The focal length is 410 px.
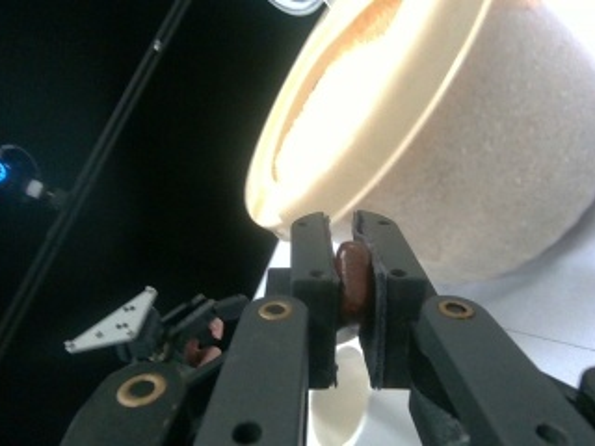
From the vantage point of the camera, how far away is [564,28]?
0.186m

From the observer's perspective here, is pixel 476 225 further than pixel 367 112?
Yes

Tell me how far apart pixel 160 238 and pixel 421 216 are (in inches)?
43.96

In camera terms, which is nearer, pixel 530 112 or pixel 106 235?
pixel 530 112

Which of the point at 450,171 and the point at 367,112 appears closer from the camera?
the point at 367,112

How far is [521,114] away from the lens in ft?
0.559

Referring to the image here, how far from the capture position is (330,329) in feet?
0.267

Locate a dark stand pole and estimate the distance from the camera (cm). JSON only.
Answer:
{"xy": [69, 214], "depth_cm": 110.4}

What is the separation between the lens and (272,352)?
0.201 feet

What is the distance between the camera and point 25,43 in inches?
42.17

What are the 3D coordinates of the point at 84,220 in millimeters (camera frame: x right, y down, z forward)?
(-586, -8, 1119)

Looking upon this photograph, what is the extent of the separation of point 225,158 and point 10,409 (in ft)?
2.902

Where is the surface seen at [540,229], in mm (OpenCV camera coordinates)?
(121, 3, 198)

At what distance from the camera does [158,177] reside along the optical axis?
1203 mm

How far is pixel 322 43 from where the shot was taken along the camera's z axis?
28.6cm

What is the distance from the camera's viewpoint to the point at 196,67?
1251 mm

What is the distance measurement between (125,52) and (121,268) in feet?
2.044

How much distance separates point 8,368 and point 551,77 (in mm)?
1285
